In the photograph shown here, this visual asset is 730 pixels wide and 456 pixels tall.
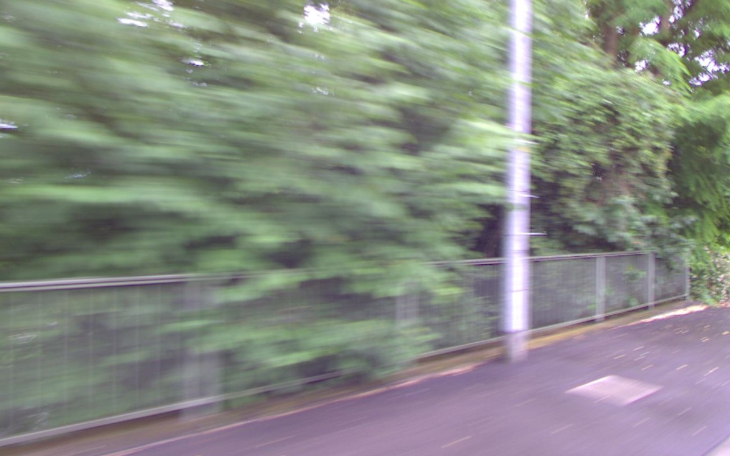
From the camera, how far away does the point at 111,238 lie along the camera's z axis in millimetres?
4059

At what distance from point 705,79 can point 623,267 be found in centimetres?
701

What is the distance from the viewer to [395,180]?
17.3 ft

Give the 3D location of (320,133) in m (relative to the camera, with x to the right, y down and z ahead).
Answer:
(-0.39, -0.79, 5.20)

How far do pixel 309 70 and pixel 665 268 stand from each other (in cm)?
925

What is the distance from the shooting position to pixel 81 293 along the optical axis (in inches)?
153

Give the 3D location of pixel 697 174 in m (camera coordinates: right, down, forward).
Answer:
(5.80, -0.90, 10.70)

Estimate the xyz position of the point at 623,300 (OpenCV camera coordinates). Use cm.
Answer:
(407, 110, 965)

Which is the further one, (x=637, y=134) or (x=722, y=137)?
(x=722, y=137)

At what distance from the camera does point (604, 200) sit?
968 cm

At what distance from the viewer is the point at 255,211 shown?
4.58 meters

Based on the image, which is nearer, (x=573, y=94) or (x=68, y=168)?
(x=68, y=168)

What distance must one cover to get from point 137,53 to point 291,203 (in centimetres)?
147

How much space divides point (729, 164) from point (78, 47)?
433 inches

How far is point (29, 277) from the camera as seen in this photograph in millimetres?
3861

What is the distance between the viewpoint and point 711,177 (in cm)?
1076

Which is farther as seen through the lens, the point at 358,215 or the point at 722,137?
the point at 722,137

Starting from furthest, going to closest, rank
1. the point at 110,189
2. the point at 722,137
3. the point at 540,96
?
the point at 722,137 > the point at 540,96 > the point at 110,189

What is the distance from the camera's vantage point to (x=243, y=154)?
15.1 feet

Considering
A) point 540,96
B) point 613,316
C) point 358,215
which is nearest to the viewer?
point 358,215

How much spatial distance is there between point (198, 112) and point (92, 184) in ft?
3.32

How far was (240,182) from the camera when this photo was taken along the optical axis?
14.1ft

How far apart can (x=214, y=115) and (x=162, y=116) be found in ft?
1.85
